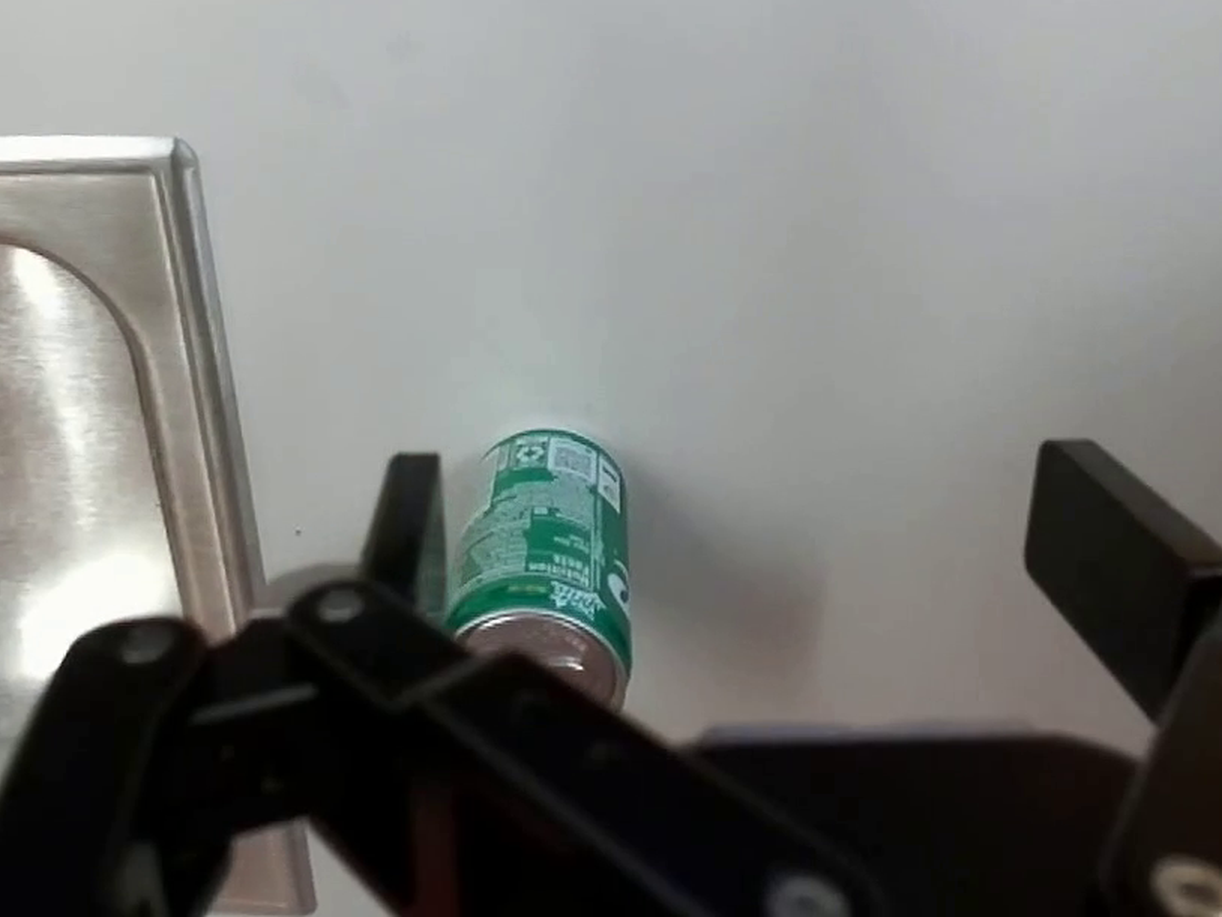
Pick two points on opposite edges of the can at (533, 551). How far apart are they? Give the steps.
Actual size ≈ 5.4 cm
Edge pixels: (464, 530), (629, 580)
Size in the image = sqrt((629 - 464)^2 + (580 - 530)^2) = 172 px
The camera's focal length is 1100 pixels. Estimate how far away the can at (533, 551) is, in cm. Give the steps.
Distance = focal length * actual size / size in the image = 1100 * 5.4 / 172 = 34.5 cm
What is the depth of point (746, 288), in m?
0.364
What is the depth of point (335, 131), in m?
0.349
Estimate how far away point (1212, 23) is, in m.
0.319
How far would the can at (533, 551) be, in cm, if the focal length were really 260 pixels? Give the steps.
Distance = focal length * actual size / size in the image = 260 * 5.4 / 172 = 8.2 cm
